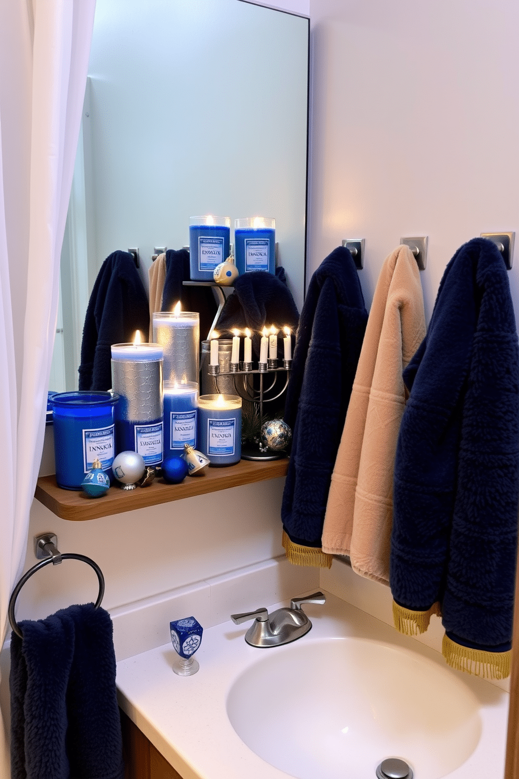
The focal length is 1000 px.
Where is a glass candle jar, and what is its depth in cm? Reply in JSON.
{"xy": [82, 434], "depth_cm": 150.1}
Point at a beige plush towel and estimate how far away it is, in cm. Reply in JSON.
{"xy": [376, 423], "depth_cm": 157.7}
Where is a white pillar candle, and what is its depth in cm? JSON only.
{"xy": [179, 343], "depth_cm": 165.4}
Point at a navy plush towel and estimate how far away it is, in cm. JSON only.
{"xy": [319, 398], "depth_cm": 165.4}
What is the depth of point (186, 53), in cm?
167.0
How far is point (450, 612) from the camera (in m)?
1.483
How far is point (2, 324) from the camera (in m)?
1.366
